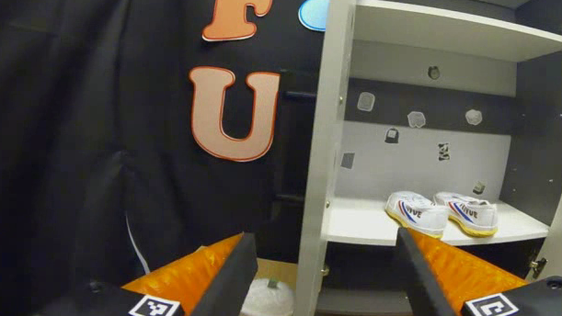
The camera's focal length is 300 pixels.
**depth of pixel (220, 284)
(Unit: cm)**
11.2 centimeters

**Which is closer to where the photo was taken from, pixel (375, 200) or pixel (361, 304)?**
pixel (361, 304)

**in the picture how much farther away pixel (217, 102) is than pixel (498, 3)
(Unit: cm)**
37.4 centimeters

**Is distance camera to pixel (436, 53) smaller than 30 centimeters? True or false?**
false

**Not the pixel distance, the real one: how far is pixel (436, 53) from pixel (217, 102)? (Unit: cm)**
65.7 centimeters

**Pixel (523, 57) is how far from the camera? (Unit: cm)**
50.7 centimeters

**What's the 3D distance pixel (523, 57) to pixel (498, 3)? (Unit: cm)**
19.0 centimeters

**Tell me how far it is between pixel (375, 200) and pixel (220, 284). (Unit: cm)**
64.6 centimeters

